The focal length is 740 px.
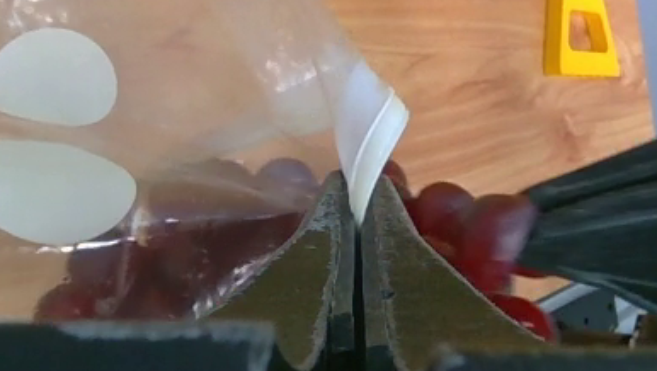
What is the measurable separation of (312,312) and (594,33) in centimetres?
59.9

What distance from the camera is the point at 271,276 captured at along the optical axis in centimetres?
9.5

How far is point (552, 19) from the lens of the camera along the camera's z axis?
1.890 ft

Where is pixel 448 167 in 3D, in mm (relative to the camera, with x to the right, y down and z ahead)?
(81, -13, 495)

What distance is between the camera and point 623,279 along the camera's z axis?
173mm

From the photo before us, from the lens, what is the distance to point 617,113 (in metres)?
0.649

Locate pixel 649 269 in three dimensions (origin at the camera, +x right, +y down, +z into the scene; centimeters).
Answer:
(7.5, 2.0, 17.1)

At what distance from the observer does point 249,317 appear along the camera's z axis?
0.082 meters

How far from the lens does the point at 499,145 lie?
533mm

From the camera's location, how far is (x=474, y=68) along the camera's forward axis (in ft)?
1.691

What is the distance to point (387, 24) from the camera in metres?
0.460

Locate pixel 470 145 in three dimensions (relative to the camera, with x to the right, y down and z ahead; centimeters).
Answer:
(10.0, -2.8, 51.1)

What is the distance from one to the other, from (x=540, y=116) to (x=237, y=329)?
562 mm

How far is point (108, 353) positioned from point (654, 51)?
0.811 metres

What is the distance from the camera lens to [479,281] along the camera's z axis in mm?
166

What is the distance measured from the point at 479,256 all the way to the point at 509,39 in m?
0.416
